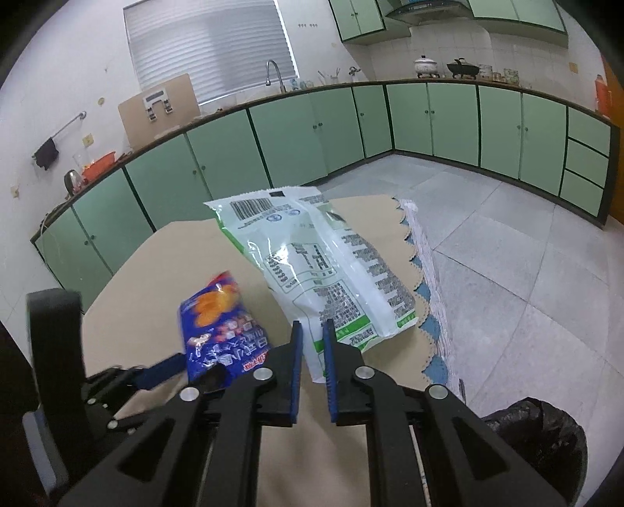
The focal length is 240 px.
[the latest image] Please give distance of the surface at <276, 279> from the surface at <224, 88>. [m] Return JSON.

{"estimate_m": 2.17}

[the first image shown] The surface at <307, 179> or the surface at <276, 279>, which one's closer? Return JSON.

{"estimate": "surface at <276, 279>"}

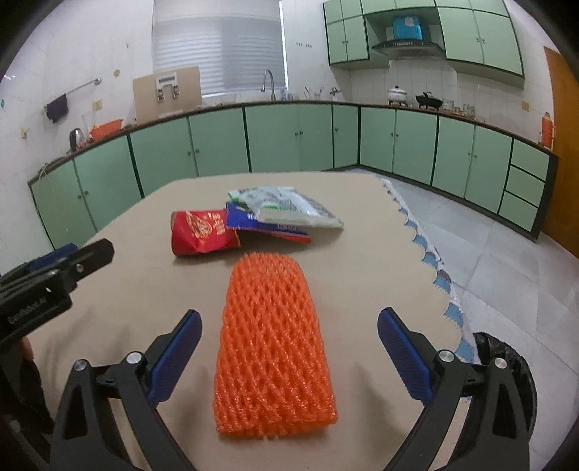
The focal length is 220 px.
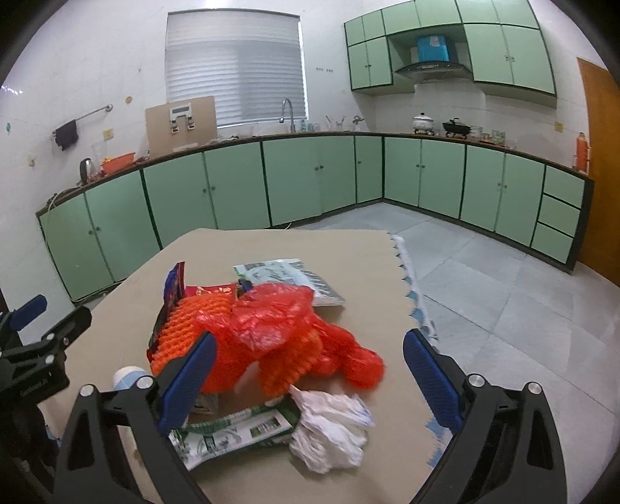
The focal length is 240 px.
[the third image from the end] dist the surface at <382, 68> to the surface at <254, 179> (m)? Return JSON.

{"estimate_m": 2.19}

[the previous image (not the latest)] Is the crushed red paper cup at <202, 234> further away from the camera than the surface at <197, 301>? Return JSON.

{"estimate": true}

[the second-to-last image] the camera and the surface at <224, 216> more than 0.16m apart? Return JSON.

{"estimate": true}

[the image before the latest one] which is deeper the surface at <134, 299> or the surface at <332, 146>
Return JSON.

{"estimate": "surface at <332, 146>"}

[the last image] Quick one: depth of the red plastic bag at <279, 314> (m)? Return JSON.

{"estimate_m": 0.17}

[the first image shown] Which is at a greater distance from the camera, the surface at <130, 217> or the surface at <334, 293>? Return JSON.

{"estimate": "surface at <130, 217>"}

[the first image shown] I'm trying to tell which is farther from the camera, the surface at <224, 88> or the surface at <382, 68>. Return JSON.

{"estimate": "surface at <382, 68>"}

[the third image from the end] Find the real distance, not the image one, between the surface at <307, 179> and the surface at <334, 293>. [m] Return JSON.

{"estimate_m": 1.78}

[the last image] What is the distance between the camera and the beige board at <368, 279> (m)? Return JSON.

{"estimate_m": 0.35}

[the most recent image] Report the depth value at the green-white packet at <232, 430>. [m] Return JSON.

{"estimate_m": 0.15}

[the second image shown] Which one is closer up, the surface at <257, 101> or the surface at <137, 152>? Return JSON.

{"estimate": "surface at <137, 152>"}

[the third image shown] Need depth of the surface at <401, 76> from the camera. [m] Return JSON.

{"estimate_m": 1.86}

